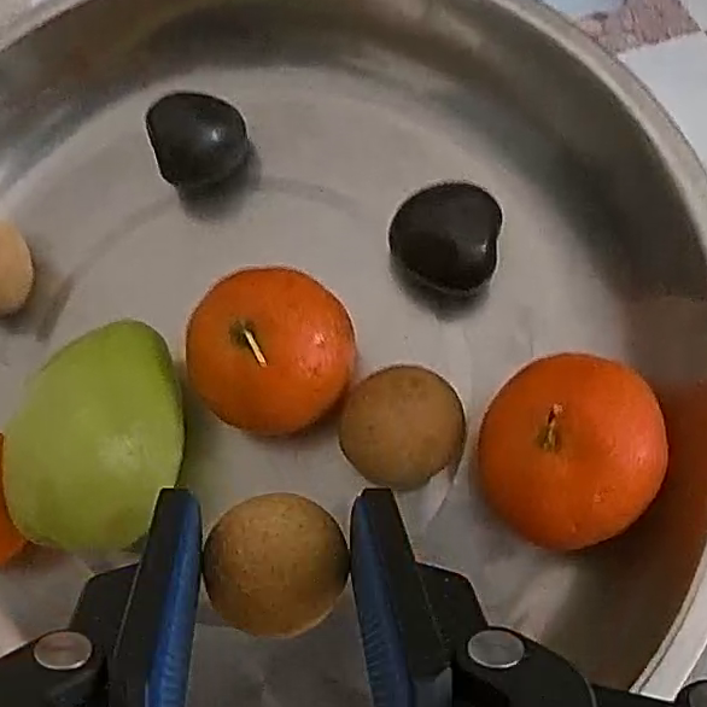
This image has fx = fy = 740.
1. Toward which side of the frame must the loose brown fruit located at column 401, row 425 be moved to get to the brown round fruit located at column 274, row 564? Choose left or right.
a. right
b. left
b. left
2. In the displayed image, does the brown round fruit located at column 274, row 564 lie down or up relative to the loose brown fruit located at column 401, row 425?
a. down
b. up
a. down
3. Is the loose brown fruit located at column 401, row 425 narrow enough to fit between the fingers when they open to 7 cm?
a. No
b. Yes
b. Yes
